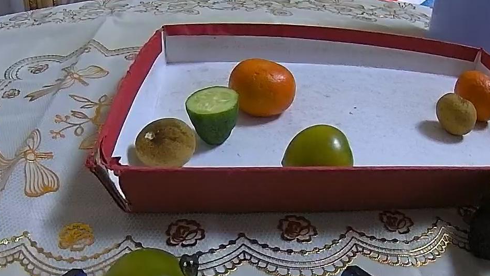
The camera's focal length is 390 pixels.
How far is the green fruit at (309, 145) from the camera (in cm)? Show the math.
Real size ≈ 3.1 cm
Opposite edges: (288, 145), (349, 145)
Apparent size = 349 − 288 = 61 px
Depth = focal length × real size / apparent size = 390 × 3.1 / 61 = 19.8 cm
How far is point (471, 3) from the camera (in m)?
0.342
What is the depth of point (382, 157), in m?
0.223
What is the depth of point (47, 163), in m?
0.217
